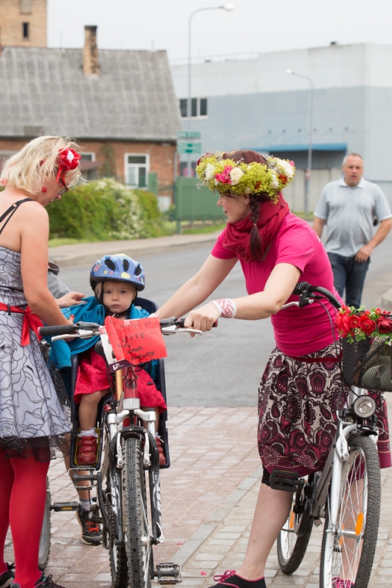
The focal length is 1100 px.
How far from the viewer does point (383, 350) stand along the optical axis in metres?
4.02

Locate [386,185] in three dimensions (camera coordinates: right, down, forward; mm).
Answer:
(12050, -6866, 69876)

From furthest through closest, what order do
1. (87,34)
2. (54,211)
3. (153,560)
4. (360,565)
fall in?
(87,34) → (54,211) → (153,560) → (360,565)

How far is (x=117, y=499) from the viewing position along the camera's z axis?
4217mm

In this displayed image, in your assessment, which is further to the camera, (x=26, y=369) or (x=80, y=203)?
(x=80, y=203)

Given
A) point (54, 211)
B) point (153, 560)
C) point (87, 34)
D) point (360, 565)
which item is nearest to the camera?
point (360, 565)

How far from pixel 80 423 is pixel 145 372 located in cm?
58

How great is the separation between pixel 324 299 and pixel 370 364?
18.2 inches

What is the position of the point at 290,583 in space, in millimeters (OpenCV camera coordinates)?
(424, 1303, 4919)

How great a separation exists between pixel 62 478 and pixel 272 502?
245 cm

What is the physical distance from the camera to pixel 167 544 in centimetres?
544

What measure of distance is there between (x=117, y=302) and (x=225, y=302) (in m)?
1.00

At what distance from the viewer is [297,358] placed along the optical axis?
178 inches

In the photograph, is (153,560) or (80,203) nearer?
(153,560)

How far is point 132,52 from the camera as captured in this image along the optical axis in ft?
182

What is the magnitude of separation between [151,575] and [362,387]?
3.59 feet

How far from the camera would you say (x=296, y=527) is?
492 centimetres

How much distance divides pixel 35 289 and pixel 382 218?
7.87 m

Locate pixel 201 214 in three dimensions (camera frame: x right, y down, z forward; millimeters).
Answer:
(238, -3236, 44606)

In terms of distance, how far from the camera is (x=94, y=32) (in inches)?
2127

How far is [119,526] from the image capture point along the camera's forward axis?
4180 mm

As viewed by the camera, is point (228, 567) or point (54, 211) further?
point (54, 211)

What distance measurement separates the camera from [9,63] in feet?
181
